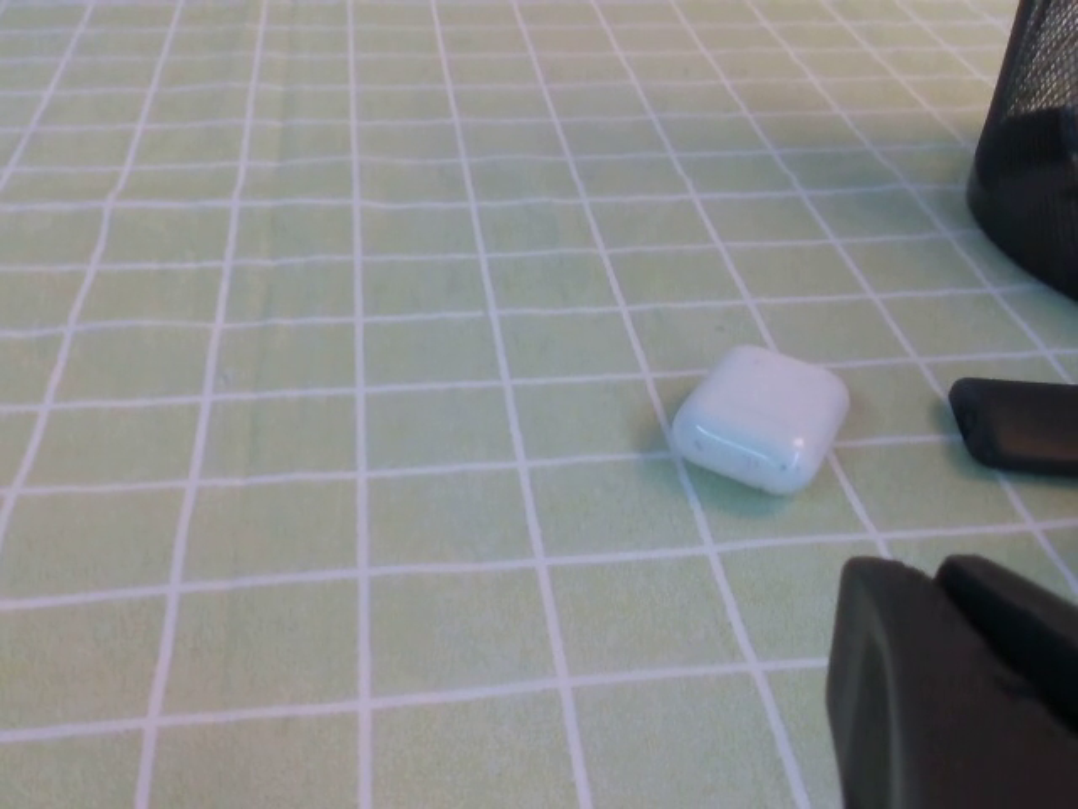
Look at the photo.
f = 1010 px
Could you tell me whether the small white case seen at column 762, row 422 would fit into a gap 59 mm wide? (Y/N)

Y

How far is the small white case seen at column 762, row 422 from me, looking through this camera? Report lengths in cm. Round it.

30

